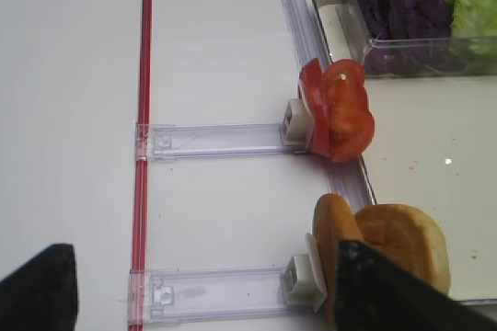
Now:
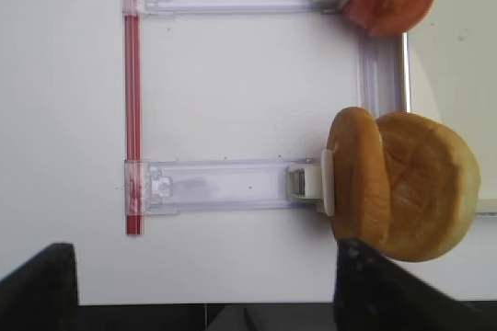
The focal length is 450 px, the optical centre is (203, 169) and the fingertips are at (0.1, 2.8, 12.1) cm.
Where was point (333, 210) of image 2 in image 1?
[325, 288]
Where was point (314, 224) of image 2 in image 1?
out of view
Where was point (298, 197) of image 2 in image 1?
[292, 290]
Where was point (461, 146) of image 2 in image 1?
[420, 213]
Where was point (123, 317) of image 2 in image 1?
out of view
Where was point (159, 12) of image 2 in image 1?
[164, 156]
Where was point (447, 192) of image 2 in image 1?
[420, 253]
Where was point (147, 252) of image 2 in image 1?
out of view
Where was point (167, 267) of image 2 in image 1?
out of view
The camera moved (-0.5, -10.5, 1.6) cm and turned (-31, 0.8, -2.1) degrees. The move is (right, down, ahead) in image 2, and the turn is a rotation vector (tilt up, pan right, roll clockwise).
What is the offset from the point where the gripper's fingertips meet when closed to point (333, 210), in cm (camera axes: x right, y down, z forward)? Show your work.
In image 1: (325, 288)
Lens distortion: small
Without the rotation = (325, 288) rotated by (31, -0.8, 2.1) degrees = (319, 43)
Parallax in y = 43 - 210 = -167 px
Pixels from centre = 43 - 169 = -126 px
Depth = (focal length × move down - pixels from centre × move ahead) / parallax = (450 × (-10.5) - (-126) × 1.6) / (-167) = (-4725 - (-201.6)) / (-167) = -4523.4 / (-167) = 27.1 cm
Right of the camera = (x - centre x) × depth / focal length = (333 - 203) × 27.1 / 450 = 7.8 cm
Down from the camera = (y - centre y) × depth / focal length = (210 - 169) × 27.1 / 450 = 2.5 cm
From the fingertips = (right, down, depth) - fingertips = (7.8, 2.5, 27.1) - (0.1, 2.8, 12.1) = (7.7, -0.3, 15.0) cm
If I closed now, would that point be between the fingertips? no
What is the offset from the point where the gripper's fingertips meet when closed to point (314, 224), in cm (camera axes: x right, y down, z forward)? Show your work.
In image 1: out of view, so can't triangulate
Depth by eye ≈ 31.9 cm
Right of the camera = (x - centre x) × depth / focal length = (314 - 203) × 31.9 / 450 = 7.9 cm
Down from the camera = (y - centre y) × depth / focal length = (224 - 169) × 31.9 / 450 = 3.9 cm
From the fingertips = (right, down, depth) - fingertips = (7.9, 3.9, 31.9) - (0.1, 2.8, 12.1) = (7.8, 1.1, 19.8) cm
If I closed now, would that point be between the fingertips? no
